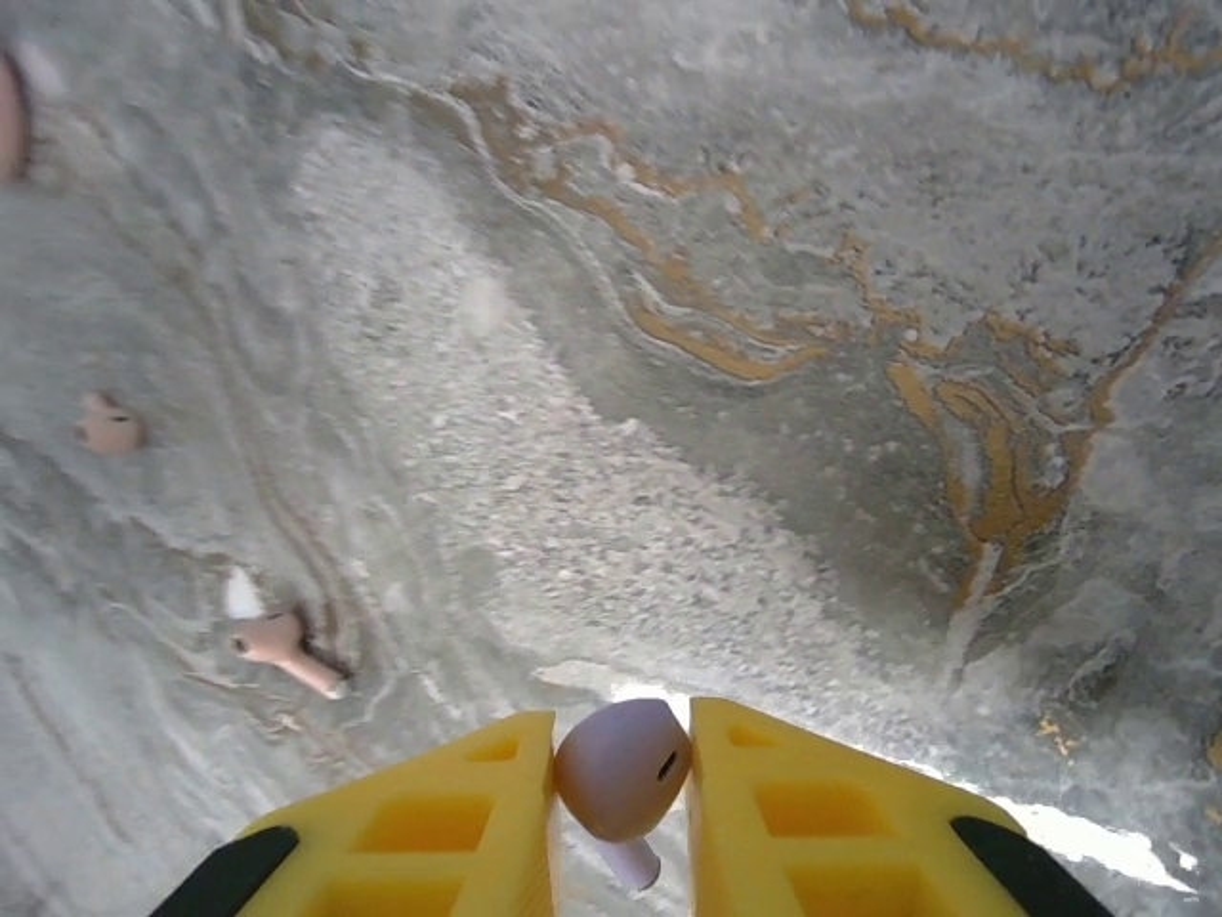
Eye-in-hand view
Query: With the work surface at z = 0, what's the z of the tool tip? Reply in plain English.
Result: The drop is 3.7 centimeters.
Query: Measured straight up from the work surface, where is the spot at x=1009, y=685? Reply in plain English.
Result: It's 0.0 centimeters up.
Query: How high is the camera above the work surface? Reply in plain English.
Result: It's 10.8 centimeters up.
